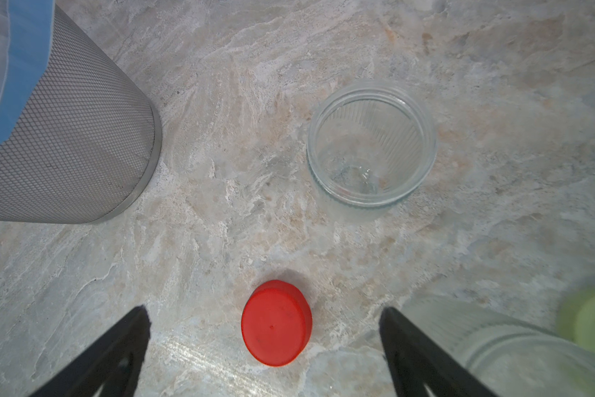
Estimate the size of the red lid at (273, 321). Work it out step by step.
Physical size ≈ 6.7 cm
Edge pixels: (245, 306), (307, 341)
Size in the image = √((307 − 245)² + (341 − 306)²) = 71 px
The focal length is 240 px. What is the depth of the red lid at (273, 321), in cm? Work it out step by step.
Depth = focal length × physical size / size in the image = 240 × 6.7 / 71 = 22.6 cm
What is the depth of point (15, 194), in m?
0.22
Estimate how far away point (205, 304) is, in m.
0.28
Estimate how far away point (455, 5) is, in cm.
30.4
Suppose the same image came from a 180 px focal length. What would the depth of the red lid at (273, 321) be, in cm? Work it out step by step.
Depth = focal length × physical size / size in the image = 180 × 6.7 / 71 = 17.0 cm
